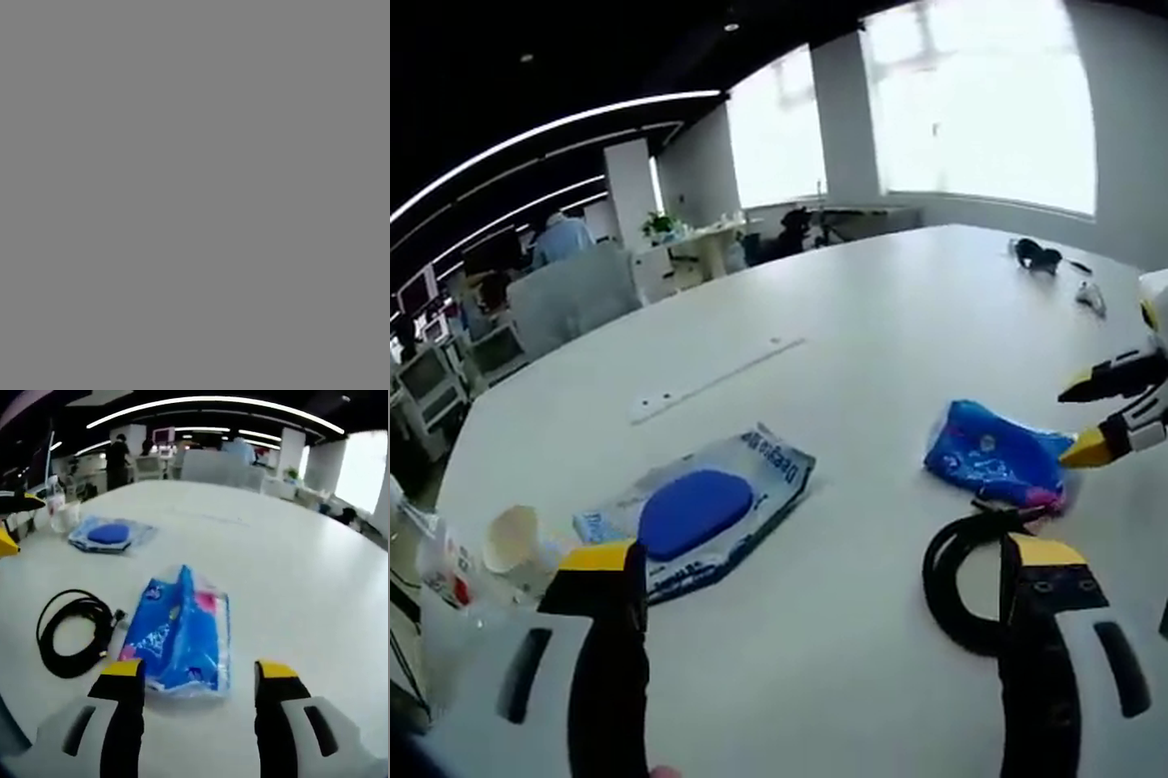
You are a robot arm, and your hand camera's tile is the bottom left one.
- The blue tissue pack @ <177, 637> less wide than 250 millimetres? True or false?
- true
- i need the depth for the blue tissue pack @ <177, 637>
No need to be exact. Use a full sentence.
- Along the camera's viewing axis, the blue tissue pack @ <177, 637> is 145 millimetres out.
